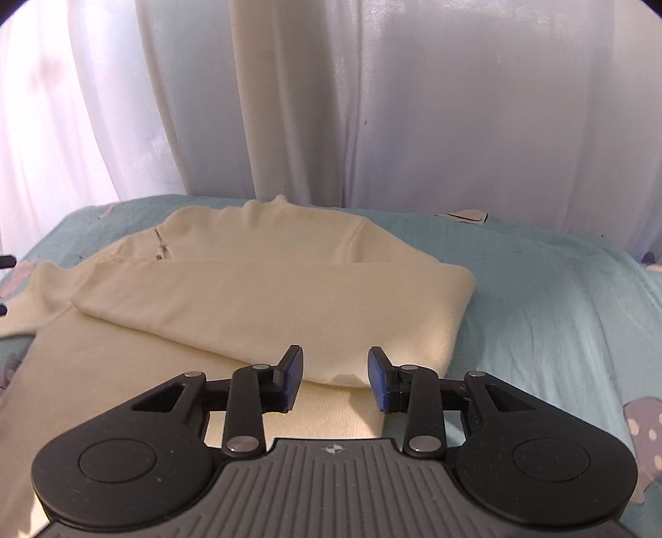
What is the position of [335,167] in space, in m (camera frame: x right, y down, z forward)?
(0.004, -0.158, 0.417)

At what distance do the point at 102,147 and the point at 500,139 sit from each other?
0.699 metres

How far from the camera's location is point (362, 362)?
7.45 inches

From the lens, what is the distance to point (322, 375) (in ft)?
0.607

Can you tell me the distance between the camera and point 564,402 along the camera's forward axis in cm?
15.5

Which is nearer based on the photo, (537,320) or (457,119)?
(537,320)

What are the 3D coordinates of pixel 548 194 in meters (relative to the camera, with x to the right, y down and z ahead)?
(0.312, -0.124, 0.358)

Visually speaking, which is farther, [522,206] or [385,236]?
[522,206]

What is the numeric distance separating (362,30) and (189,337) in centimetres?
38.1

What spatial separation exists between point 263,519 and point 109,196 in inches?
29.29

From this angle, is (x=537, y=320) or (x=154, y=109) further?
(x=154, y=109)

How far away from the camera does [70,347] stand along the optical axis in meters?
0.218

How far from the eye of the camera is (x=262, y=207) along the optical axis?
0.362 m

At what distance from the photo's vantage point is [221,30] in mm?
283

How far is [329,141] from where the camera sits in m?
0.391

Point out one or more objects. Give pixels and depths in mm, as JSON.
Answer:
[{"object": "teal sheet", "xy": [538, 298], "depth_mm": 226}, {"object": "cream sweater", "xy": [265, 298], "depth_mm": 250}]

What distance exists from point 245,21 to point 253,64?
0.201 feet

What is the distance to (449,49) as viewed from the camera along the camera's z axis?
0.902 ft
